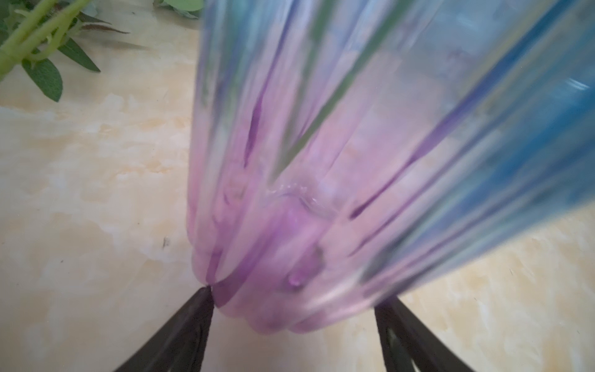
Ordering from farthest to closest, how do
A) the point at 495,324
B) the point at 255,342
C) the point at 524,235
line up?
the point at 524,235 > the point at 495,324 > the point at 255,342

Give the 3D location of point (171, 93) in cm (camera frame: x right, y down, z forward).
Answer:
(-10.3, -6.9, 17.4)

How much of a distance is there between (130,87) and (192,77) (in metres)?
0.05

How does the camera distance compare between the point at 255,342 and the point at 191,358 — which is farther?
the point at 255,342

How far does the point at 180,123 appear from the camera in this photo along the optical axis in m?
0.16

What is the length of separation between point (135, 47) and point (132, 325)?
8.15 inches

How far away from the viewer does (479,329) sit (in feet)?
0.50

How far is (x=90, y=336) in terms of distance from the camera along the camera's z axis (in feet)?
0.32

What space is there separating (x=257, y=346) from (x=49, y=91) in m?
0.18

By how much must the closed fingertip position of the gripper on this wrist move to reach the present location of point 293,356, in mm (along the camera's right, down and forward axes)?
(-1, 40, 19)

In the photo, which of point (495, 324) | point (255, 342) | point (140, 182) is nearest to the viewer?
point (255, 342)

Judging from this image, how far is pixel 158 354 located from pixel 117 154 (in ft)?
0.42

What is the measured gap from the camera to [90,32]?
180 mm

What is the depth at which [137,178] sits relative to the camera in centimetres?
13.6

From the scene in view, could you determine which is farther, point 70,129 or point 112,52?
point 112,52

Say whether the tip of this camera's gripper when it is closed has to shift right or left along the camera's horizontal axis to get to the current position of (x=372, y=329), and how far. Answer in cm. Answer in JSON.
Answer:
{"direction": "right", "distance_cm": 4.9}

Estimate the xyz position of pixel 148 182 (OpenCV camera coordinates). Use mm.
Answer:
(-95, 1, 136)

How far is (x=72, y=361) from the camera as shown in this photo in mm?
92

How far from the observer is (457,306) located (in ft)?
0.51

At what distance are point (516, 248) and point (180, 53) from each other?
0.37m

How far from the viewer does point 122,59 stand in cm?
17.6

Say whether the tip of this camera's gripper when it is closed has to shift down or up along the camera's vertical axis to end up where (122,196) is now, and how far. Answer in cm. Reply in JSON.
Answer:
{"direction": "up", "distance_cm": 4.2}

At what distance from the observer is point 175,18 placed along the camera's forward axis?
8.62 inches

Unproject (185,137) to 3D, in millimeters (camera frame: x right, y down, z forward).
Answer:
(-83, -31, 159)

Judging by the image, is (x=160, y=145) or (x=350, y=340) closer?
(x=350, y=340)

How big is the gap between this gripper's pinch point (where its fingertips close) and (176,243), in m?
0.08
